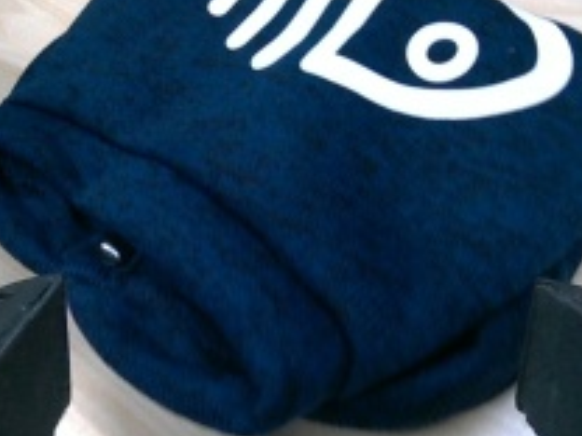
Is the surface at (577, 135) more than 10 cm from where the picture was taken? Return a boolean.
True
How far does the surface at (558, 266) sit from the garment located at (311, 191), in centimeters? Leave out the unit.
6.7
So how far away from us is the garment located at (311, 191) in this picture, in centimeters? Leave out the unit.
15.9
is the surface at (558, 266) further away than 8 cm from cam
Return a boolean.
True
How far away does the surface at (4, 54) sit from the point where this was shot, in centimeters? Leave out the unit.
30.1
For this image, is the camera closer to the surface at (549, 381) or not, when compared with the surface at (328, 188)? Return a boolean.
True
